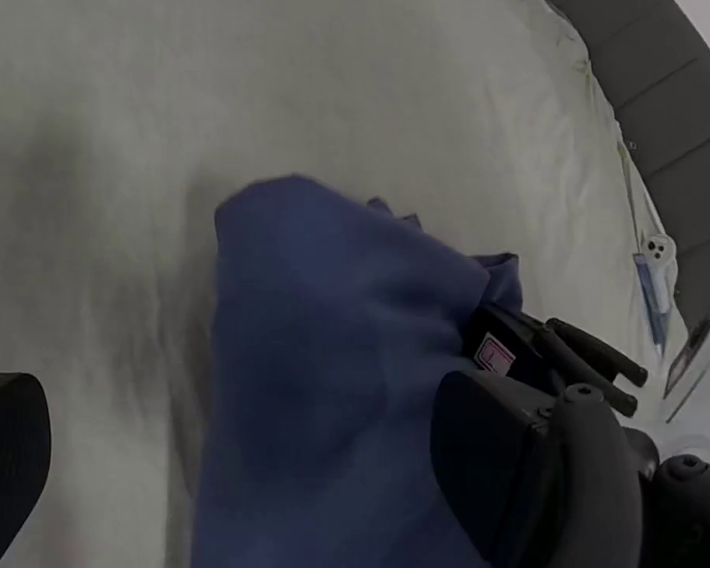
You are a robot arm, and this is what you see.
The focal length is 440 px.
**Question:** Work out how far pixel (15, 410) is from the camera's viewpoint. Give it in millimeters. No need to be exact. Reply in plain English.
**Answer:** Depth: 76 mm.

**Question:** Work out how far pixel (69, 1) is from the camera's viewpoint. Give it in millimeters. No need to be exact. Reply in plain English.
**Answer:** Depth: 141 mm.

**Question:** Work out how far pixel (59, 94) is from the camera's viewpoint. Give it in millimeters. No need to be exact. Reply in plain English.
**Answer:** Depth: 133 mm.

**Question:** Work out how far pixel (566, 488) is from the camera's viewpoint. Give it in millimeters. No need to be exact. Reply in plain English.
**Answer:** Depth: 65 mm.

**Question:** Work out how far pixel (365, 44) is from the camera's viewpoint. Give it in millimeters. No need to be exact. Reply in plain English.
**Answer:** Depth: 294 mm.

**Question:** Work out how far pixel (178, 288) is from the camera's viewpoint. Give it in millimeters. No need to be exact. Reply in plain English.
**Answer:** Depth: 157 mm.

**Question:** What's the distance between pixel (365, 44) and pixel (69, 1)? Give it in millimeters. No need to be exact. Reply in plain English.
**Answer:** Approximately 214 mm.

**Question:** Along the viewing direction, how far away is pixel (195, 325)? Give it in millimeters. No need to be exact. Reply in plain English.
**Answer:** Looks like 160 mm.

